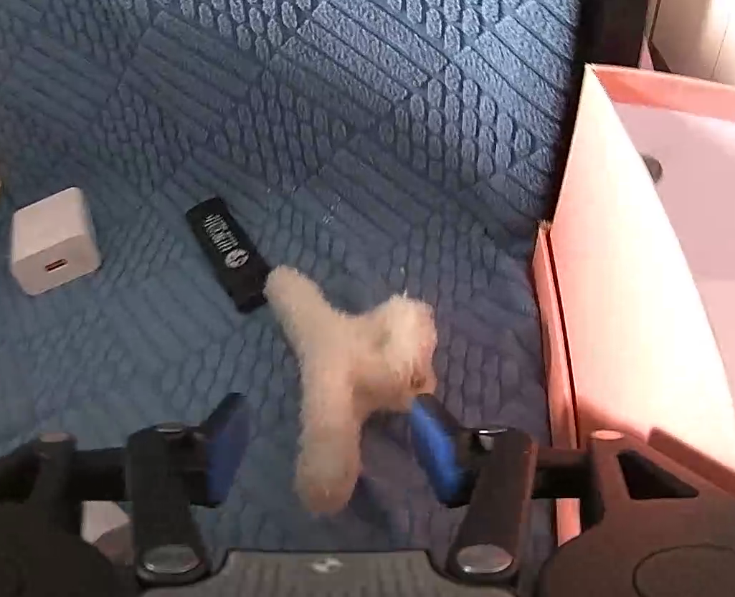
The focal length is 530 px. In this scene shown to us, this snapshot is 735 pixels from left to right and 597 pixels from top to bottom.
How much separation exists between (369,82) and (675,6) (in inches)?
38.92

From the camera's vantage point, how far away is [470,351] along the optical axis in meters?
0.214

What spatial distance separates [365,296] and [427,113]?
0.084 m

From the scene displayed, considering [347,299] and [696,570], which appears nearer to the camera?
[696,570]

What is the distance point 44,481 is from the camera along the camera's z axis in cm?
6.8

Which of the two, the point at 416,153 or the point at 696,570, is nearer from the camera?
the point at 696,570

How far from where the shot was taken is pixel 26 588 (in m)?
0.045

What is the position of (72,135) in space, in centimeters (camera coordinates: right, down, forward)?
(-15.9, -8.8, 25.1)

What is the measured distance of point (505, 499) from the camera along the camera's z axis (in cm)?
7.3

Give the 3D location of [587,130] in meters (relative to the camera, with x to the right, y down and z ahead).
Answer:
(0.076, -0.057, 0.167)

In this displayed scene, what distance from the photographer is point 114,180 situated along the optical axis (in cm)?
27.2

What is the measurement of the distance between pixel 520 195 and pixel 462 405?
0.321 feet

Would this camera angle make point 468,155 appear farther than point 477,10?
Yes

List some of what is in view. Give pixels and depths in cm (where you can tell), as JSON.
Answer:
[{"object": "white charger cube", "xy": [56, 240], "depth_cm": 23.2}, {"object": "bedspread", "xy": [285, 50], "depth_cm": 20.8}, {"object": "open pink box", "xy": [608, 265]}, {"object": "fluffy cream hair clip", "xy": [357, 365]}, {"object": "black stick", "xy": [226, 254], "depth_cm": 24.3}]

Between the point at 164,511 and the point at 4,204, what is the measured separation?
0.982 feet

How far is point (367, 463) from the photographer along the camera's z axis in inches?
7.28

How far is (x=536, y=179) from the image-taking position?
0.738 feet

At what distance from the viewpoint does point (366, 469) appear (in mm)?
183
